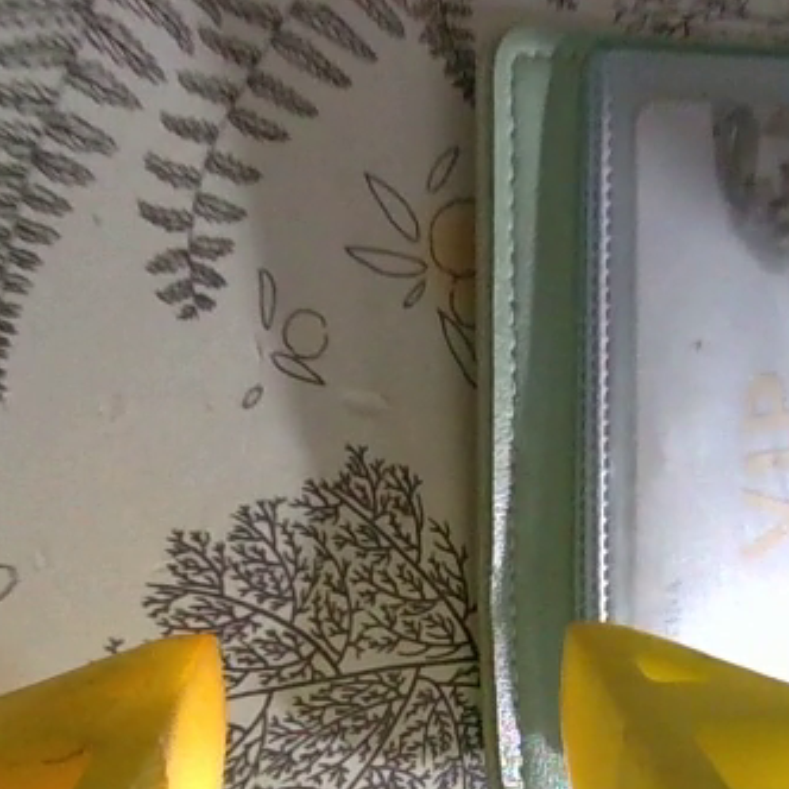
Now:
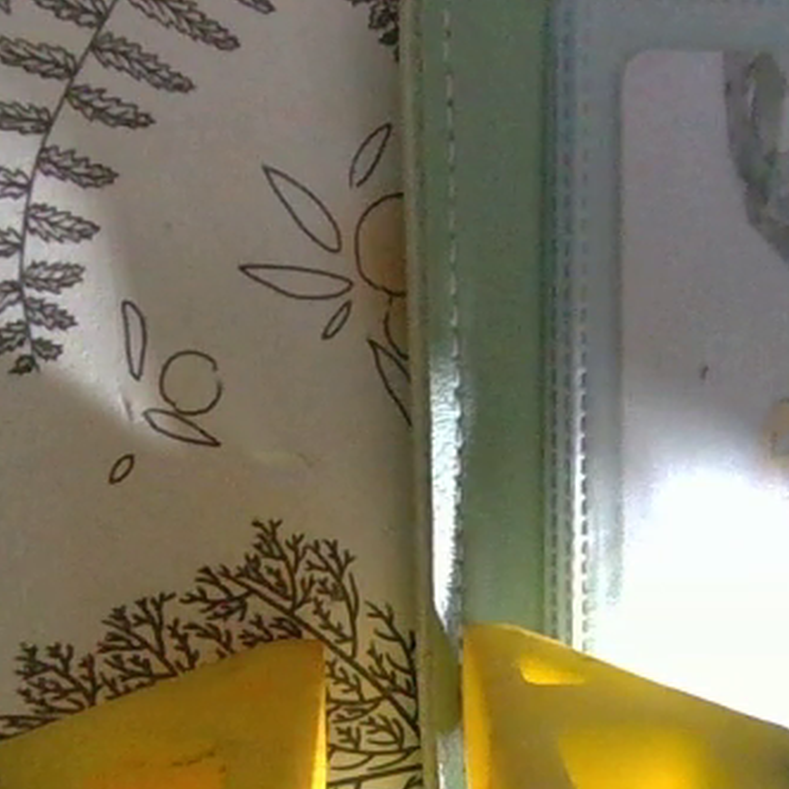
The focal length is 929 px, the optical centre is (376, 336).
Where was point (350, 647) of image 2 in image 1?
[415, 554]
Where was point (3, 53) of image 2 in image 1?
[187, 83]
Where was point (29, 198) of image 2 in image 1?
[198, 189]
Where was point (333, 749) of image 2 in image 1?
[400, 638]
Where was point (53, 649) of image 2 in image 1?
[195, 535]
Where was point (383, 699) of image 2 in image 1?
[440, 600]
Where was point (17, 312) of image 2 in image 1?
[185, 273]
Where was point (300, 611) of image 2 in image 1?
[379, 521]
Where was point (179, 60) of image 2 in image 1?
[308, 93]
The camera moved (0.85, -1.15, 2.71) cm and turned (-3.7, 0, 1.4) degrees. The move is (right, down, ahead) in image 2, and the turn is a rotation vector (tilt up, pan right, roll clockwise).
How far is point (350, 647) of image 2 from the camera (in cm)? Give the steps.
Match in image 1: (415, 554)
Lens distortion: small
Without the rotation = (415, 554) rotated by (3.7, 0, -1.4) degrees = (419, 491)
Parallax in y = 491 − 647 = -156 px
Pixels from centre = 491 − 336 = 155 px
Depth = (focal length × move down − pixels from centre × move ahead) ÷ parallax = (929 × (-1.15) − 155 × 2.71) ÷ (-156) = (-1068.35 − 420.05) ÷ (-156) = -1488.4 ÷ (-156) = 9.5 cm
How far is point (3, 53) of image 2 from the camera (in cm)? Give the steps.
Match in image 1: (187, 83)
Lens distortion: small
Without the rotation = (187, 83) rotated by (3.7, 0, -1.4) degrees = (176, 22)
Parallax in x = 176 − 3 = 173 px
Pixels from centre = 176 − 376 = -200 px
Depth = (focal length × move right − pixels from centre × move ahead) ÷ parallax = (929 × 0.85 − (-200) × 2.71) ÷ 173 = (789.65 − (-542)) ÷ 173 = 1331.65 ÷ 173 = 7.7 cm
